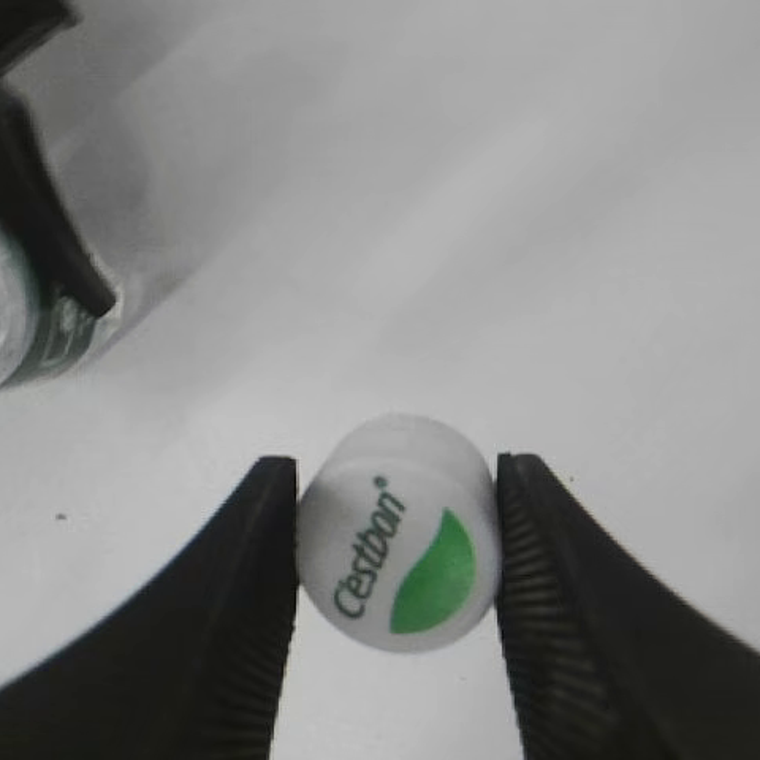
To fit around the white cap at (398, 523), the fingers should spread 28mm.
